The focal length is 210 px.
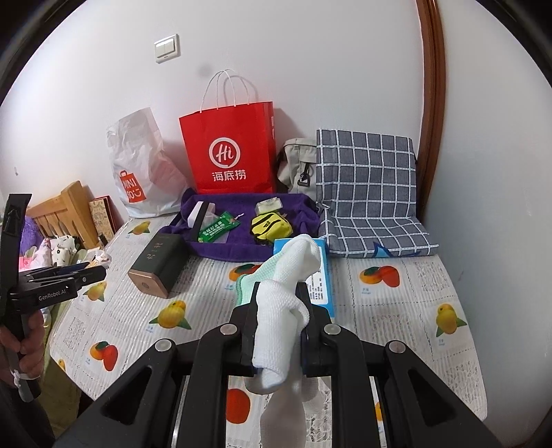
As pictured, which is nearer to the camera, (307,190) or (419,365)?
(419,365)

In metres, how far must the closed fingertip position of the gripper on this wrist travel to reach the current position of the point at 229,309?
0.24

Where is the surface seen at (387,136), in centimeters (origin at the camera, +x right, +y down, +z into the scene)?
(26.4, -24.0, 43.7)

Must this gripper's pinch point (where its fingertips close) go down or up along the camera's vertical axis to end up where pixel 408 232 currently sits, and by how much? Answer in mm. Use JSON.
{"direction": "up", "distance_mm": 40}

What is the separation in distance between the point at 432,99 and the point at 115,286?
98.4cm

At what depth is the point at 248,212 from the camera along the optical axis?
551 millimetres

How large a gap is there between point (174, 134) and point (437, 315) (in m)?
0.84

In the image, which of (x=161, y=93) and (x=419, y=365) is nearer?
(x=419, y=365)

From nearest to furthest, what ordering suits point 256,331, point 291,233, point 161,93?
point 256,331 → point 291,233 → point 161,93

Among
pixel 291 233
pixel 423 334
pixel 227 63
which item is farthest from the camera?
pixel 227 63

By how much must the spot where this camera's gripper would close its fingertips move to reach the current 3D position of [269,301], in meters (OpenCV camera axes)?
(-0.006, -0.008, -0.042)

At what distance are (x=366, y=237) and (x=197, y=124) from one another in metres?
0.48

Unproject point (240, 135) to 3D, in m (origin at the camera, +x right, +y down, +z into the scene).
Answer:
(-0.096, -0.242, 0.475)

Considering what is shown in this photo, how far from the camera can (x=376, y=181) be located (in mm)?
467

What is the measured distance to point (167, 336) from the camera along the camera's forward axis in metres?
0.29

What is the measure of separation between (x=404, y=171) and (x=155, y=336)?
64.4cm

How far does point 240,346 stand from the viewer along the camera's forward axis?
0.07m

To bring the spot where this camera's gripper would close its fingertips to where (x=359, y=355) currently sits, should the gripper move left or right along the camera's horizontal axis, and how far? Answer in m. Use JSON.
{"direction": "right", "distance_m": 0.026}

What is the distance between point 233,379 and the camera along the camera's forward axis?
24.1 centimetres

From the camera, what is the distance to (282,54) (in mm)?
427

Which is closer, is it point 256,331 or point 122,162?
point 256,331

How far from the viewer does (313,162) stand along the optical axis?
50.2 cm

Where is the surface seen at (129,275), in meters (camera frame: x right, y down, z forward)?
(-0.288, 0.078, 0.327)

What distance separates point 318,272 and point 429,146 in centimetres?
56.2

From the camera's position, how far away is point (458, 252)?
1.442 ft

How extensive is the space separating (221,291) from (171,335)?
0.12m

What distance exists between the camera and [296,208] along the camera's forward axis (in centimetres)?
50.9
